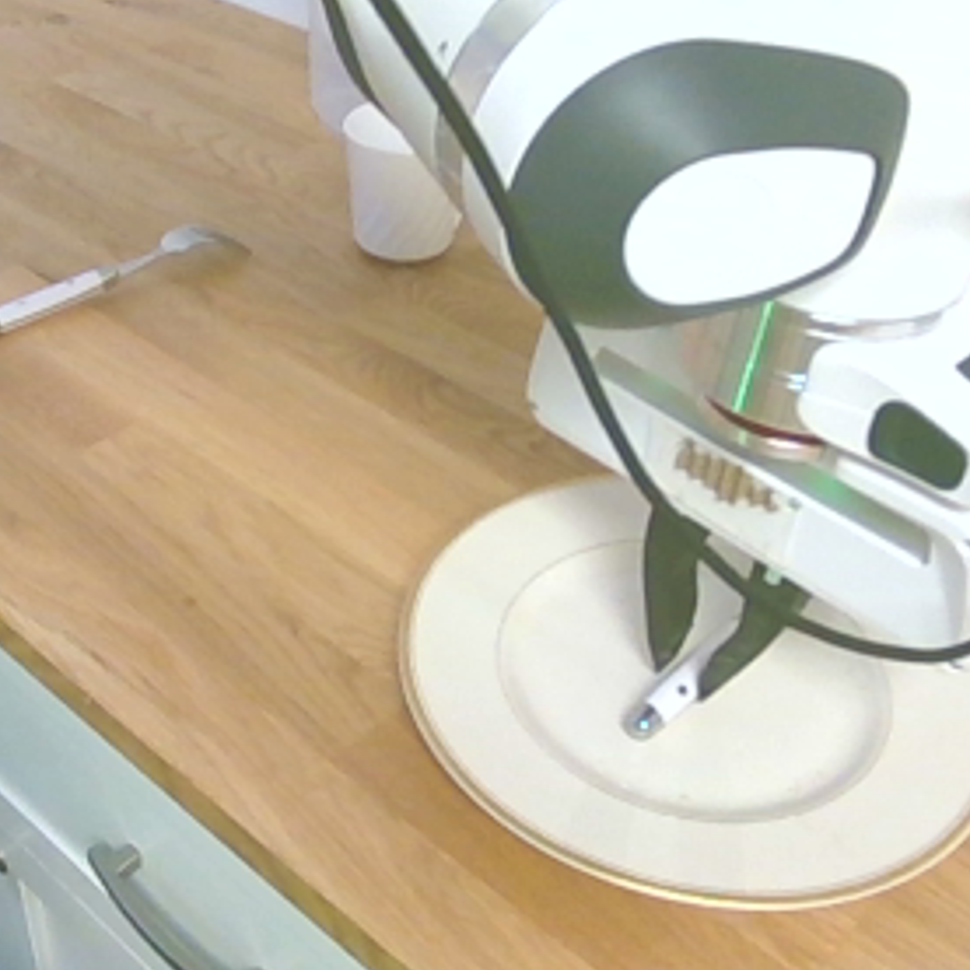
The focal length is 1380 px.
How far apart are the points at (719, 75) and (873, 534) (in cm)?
20.0
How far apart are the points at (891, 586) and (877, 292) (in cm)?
11.5
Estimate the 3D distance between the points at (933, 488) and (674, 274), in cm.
13.5
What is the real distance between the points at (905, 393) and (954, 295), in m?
0.04
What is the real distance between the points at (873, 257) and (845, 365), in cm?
3.5
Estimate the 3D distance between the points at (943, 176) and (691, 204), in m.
0.09
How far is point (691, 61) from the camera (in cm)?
33.1
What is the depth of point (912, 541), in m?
0.46
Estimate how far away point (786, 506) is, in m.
0.49
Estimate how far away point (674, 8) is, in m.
0.34
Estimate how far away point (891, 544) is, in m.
0.47
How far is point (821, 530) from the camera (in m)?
0.48
